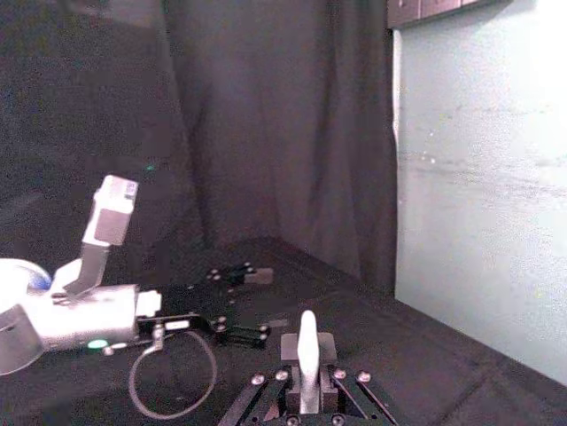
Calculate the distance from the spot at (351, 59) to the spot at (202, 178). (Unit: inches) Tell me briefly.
17.2 inches or so.
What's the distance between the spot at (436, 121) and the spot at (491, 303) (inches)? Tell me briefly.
Roughly 16.3 inches.
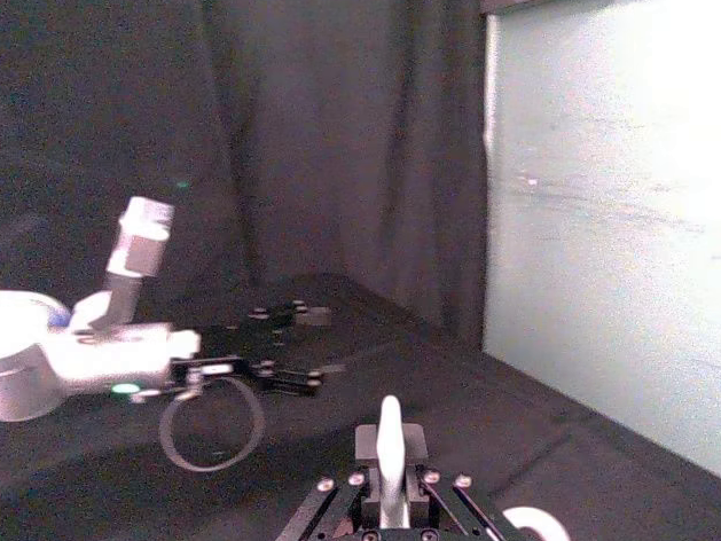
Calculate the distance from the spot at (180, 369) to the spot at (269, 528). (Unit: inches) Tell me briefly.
6.0 inches or so.
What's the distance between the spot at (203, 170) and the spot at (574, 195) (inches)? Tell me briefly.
Roughly 25.2 inches.
